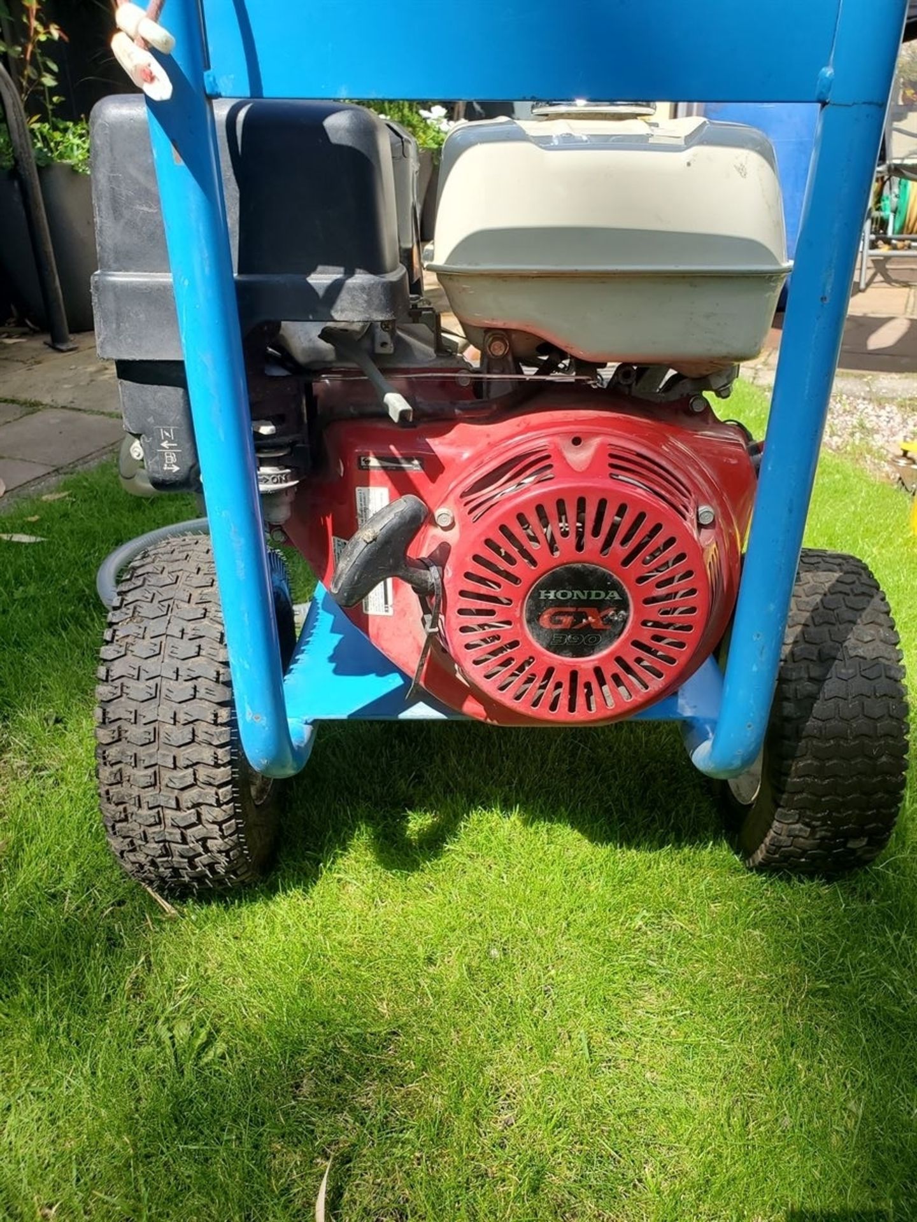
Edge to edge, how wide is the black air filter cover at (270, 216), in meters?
I'd estimate 0.222 m.
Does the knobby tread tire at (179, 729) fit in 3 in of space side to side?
no
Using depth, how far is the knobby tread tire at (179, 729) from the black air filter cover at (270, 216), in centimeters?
approx 47.5 cm
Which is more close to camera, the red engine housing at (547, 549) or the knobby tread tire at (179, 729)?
Should be the red engine housing.
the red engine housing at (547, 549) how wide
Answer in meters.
Just about 0.361 m.
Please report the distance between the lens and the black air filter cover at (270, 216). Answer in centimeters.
It's 113.4 cm away.
